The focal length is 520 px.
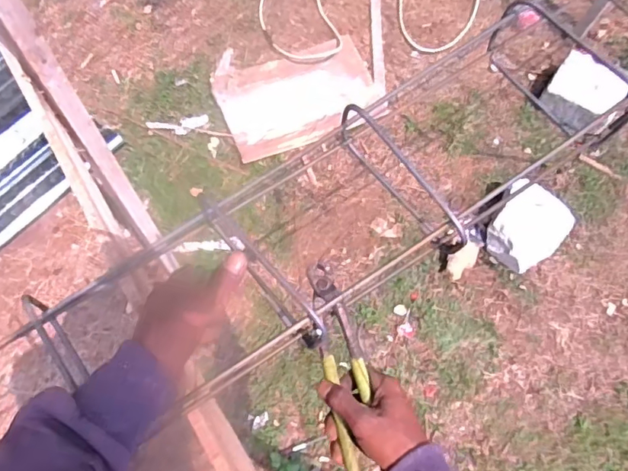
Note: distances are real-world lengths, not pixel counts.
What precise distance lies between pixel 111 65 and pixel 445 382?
138.9 cm

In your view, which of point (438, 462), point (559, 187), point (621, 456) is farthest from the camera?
point (559, 187)

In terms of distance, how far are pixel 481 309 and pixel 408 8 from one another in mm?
1022

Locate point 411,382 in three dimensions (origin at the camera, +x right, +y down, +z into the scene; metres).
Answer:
(0.252, 0.385, 1.375)

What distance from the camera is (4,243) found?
137.3 cm

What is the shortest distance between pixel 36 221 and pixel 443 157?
1.207 metres

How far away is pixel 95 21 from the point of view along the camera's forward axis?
1695mm

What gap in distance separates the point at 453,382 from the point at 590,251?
1.859 feet

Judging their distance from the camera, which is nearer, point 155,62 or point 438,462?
point 438,462

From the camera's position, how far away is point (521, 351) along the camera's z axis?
4.646ft

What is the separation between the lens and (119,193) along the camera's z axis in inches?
35.05

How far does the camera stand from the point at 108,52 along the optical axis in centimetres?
166.5

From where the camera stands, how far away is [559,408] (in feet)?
4.529

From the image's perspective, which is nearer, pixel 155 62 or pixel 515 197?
pixel 515 197

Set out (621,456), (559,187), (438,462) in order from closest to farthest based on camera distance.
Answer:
(438,462) → (621,456) → (559,187)

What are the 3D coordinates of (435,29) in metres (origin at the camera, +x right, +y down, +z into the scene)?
(0.396, -0.679, 1.762)

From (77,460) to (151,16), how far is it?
1689mm

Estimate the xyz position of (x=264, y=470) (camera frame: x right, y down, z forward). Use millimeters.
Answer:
(-123, 573, 1248)

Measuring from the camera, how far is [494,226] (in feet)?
4.808

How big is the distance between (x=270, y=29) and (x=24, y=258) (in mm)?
1037

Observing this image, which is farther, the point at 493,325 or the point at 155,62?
the point at 155,62

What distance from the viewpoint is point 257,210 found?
150.3 centimetres

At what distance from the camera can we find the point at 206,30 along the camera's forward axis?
1699mm
